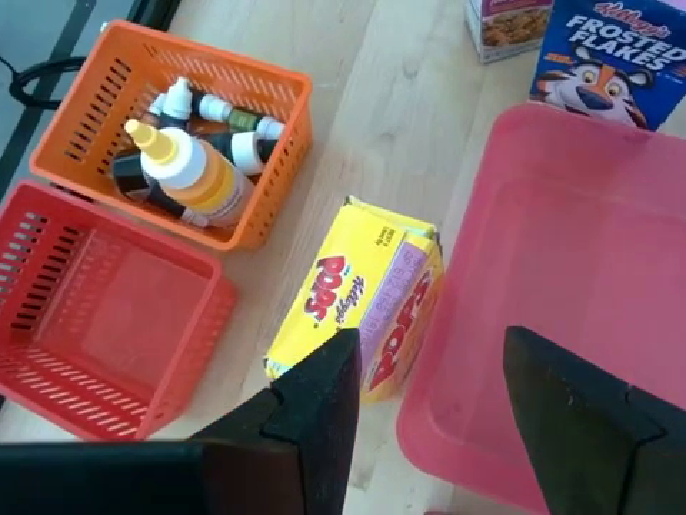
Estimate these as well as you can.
- In the actual world, the yellow squeeze bottle at (177,160) is how far from point (29,123)? Give it in millimeters.
- 1574 mm
- What is the depth value of point (215,222)? Give it in millimeters.
- 283 mm
- I want to know how far the red bin at (75,306) is from the camera. Give it in millimeters.
- 334 mm
- Which has the lower depth value, point (2,319) or the yellow squeeze bottle at (177,160)?
- The yellow squeeze bottle at (177,160)
- Say the depth of point (615,126). Give it in millimeters.
- 215 mm
